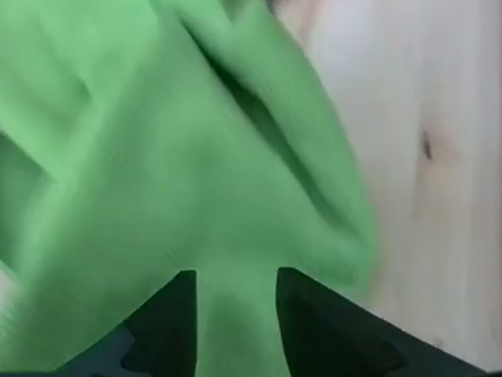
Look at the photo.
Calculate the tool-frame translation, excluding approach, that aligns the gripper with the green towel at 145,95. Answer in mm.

Left 26 mm, then up 45 mm.

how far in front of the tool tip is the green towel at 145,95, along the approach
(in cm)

~4.3 cm.

